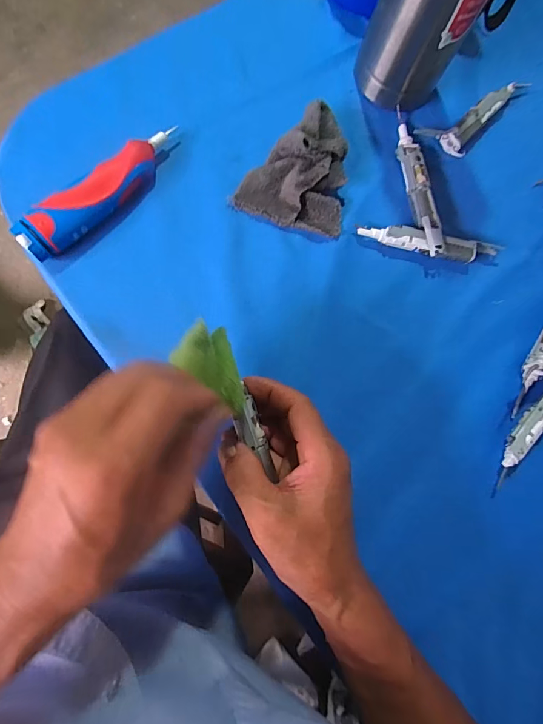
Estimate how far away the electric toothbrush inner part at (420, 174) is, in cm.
36.4
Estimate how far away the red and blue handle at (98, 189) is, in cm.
32.2
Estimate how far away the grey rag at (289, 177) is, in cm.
34.6
